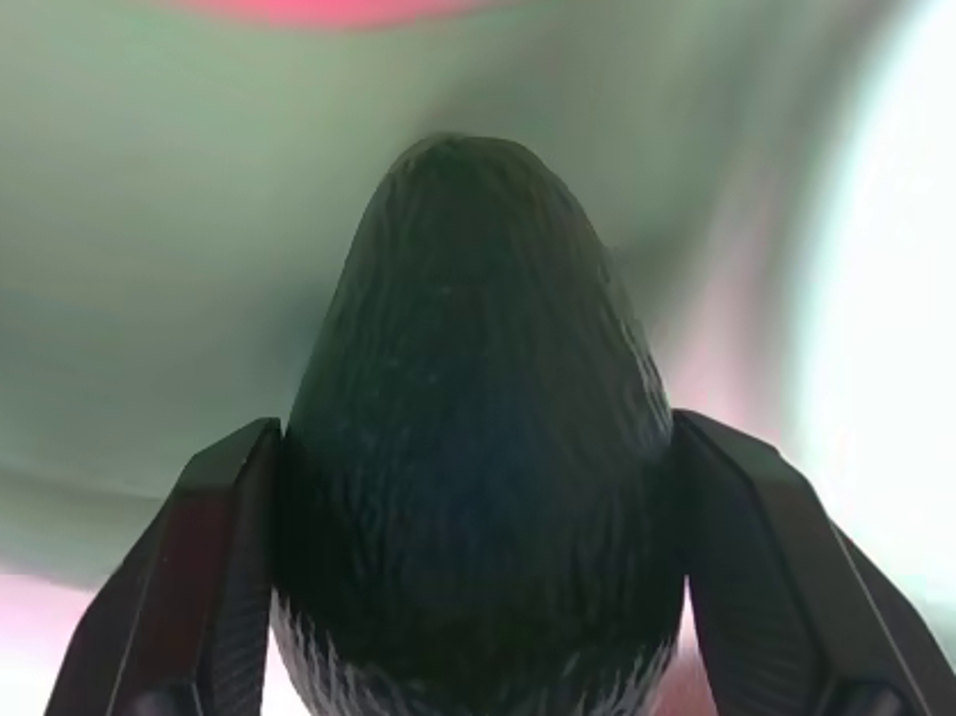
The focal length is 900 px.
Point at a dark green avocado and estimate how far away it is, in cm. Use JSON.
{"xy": [478, 580], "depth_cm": 9.8}
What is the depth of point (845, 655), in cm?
7.8
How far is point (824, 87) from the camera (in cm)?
18.4
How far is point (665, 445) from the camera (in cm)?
11.3
